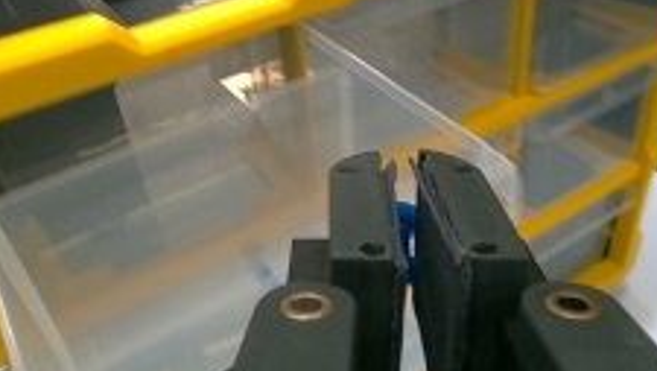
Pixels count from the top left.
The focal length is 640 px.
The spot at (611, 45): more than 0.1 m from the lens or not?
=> Yes
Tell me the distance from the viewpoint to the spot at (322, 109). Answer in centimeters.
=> Approximately 21.0 cm
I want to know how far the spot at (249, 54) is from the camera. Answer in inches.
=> Approximately 9.2 in
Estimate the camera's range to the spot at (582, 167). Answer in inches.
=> Approximately 15.6 in
